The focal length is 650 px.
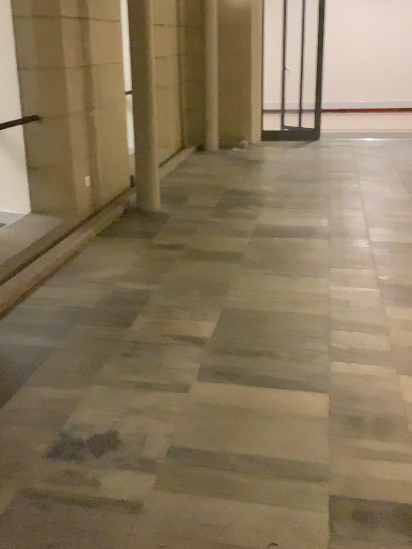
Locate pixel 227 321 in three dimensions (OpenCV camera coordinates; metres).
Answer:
(0.12, 0.25, 3.63)

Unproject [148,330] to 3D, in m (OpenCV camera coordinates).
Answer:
(-0.31, 0.30, 3.52)

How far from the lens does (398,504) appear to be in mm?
2243

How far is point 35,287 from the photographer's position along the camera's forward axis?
161 inches

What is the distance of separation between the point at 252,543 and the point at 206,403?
2.73ft

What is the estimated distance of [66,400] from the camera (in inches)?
113

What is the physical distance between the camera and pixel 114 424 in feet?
8.83

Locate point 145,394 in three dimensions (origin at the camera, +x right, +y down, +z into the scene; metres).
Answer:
(-0.27, 0.53, 2.92)

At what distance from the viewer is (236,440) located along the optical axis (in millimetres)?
2595

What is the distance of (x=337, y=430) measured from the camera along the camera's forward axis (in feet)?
8.68

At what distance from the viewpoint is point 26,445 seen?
2.55 m

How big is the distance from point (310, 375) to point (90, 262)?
6.60ft

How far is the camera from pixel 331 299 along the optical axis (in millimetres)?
3918

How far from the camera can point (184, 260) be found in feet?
14.9
